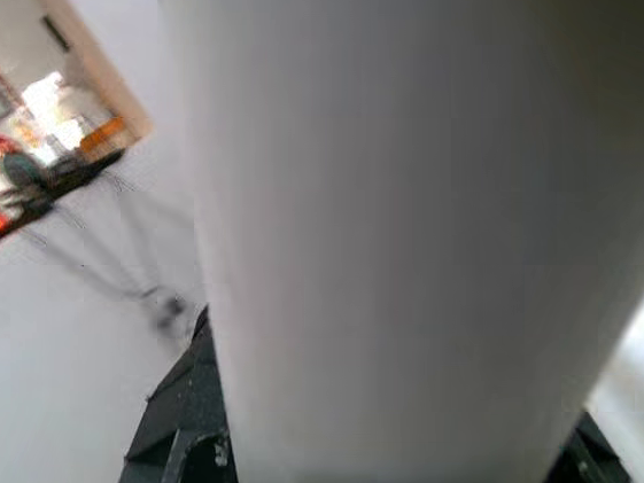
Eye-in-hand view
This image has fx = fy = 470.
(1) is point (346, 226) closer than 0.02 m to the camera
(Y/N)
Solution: N.
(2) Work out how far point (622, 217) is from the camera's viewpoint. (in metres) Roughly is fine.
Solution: 0.04
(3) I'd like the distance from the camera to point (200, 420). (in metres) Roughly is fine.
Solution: 0.06
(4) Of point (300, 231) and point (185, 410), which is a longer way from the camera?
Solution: point (185, 410)
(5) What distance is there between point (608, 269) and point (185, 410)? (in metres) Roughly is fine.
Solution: 0.05
